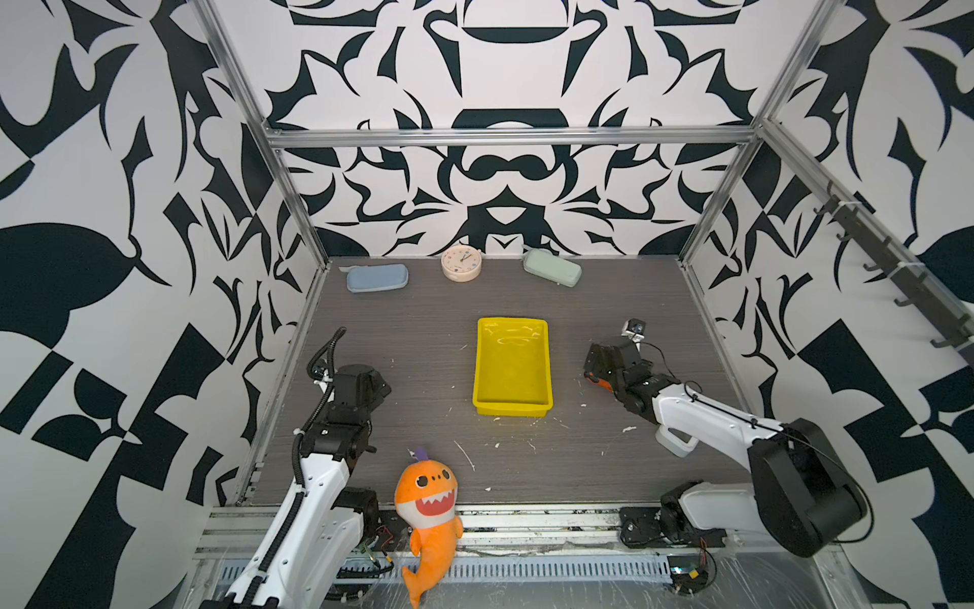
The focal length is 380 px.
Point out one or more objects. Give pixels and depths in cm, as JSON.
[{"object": "orange shark plush toy", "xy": [425, 492], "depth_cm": 72.3}, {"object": "green pencil case", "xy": [542, 263], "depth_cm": 119.5}, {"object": "pink round alarm clock", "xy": [461, 264], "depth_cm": 118.6}]
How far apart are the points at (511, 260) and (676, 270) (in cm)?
52.7
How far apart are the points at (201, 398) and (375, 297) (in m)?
0.499
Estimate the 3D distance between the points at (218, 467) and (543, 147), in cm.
104.3
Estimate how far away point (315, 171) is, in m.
1.046
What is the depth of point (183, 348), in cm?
70.1
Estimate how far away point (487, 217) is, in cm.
116.7
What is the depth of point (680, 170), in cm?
105.2
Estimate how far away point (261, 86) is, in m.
0.881
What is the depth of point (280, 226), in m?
1.062
